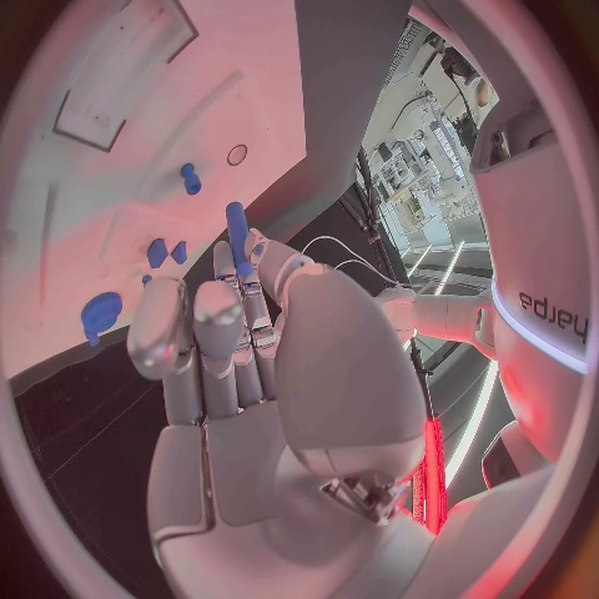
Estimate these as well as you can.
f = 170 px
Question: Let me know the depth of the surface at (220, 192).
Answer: The camera is 171 mm from the surface at (220, 192).

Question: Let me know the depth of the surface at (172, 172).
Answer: The camera is 104 mm from the surface at (172, 172).

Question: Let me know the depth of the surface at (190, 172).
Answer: The camera is 109 mm from the surface at (190, 172).

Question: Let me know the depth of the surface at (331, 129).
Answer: The camera is 200 mm from the surface at (331, 129).

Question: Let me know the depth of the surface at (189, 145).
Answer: The camera is 96 mm from the surface at (189, 145).

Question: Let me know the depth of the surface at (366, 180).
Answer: The camera is 525 mm from the surface at (366, 180).

